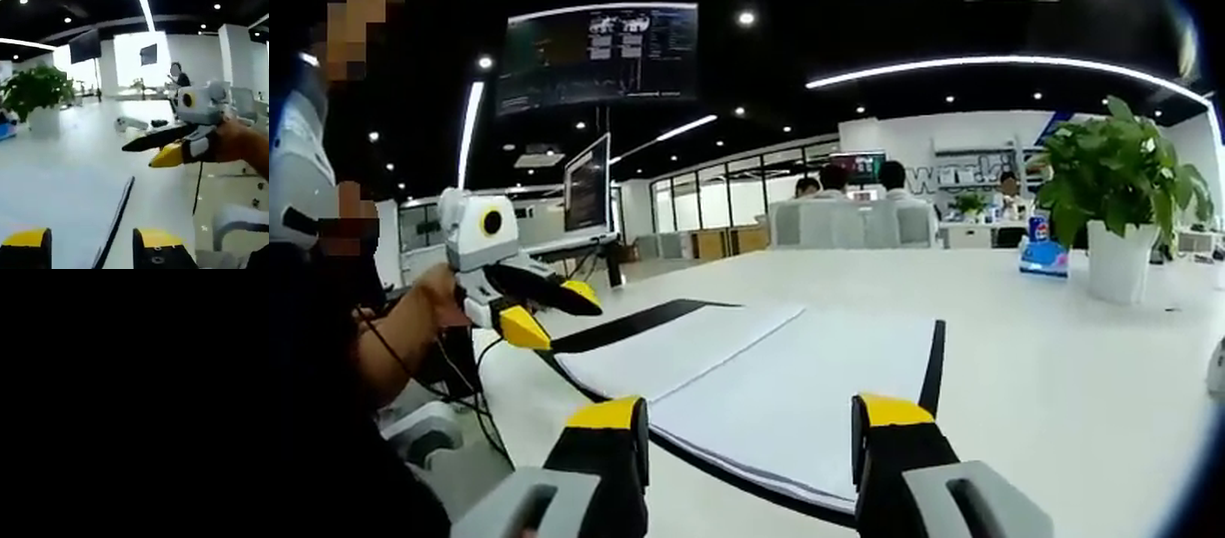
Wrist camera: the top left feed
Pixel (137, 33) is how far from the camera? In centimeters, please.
Approximately 504.1 cm
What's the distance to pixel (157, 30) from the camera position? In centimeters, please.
Approximately 507.8 cm
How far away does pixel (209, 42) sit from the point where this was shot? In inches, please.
Approximately 195.5 in
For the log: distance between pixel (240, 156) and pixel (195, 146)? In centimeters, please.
Approximately 13.0 cm
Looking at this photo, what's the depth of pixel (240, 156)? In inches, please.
Approximately 12.1 in
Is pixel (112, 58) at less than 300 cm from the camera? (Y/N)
N
